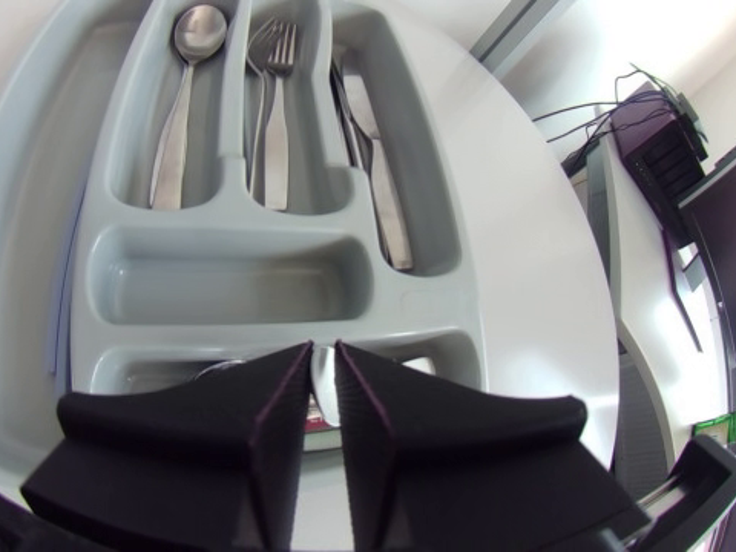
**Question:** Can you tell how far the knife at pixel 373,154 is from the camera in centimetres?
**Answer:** 24.3 centimeters.

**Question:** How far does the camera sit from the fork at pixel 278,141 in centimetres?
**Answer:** 21.4 centimeters.

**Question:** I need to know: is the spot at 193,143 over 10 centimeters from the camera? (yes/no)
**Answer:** Yes.

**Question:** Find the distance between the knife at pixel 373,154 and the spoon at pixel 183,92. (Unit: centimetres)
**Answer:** 14.4 centimeters.

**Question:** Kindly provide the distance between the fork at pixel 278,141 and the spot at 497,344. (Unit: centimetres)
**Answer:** 21.4 centimeters.

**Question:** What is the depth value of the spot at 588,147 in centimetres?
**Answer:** 79.2 centimeters.

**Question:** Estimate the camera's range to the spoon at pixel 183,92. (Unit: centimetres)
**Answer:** 18.9 centimeters.

